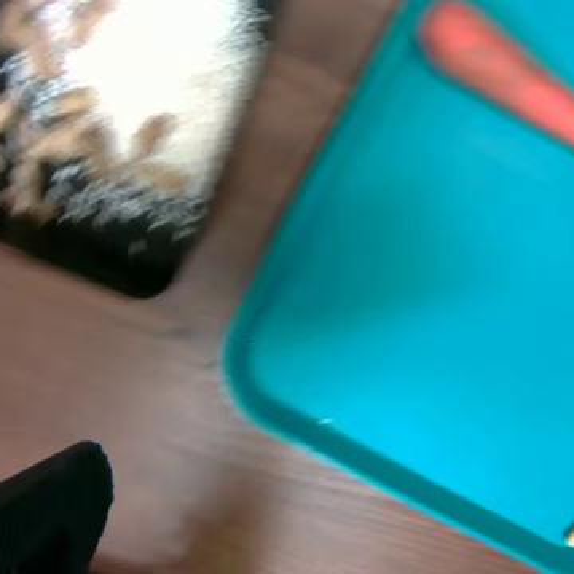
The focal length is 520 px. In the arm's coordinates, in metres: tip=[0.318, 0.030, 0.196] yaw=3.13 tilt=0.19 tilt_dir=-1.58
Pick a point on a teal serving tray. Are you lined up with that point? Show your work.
Teal serving tray: pixel (511, 297)
Going straight down, the gripper lands at: (358, 252)
Gap right in the image ~ 0.086 m
Gap up in the image ~ -0.025 m
Image right, in the arm's axes = (cos(yaw), sin(yaw)) = (cos(3.13), sin(3.13)) = (-1.000, 0.012)
Image up, in the arm's axes = (-sin(yaw), cos(yaw)) = (-0.012, -1.000)
Move = gap right * image right + gap up * image up = 0.086 * (-1.000, 0.012) + (-0.025) * (-0.012, -1.000) = (-0.086, 0.026) m
Target = tip + move = (0.318, 0.030) + (-0.086, 0.026) = (0.232, 0.056) m
Distance to move = sqrt((-0.086)**2 + 0.026**2) = 0.090 m
Lined up (within 0.02 m)? 0.090 >= 0.02, so no
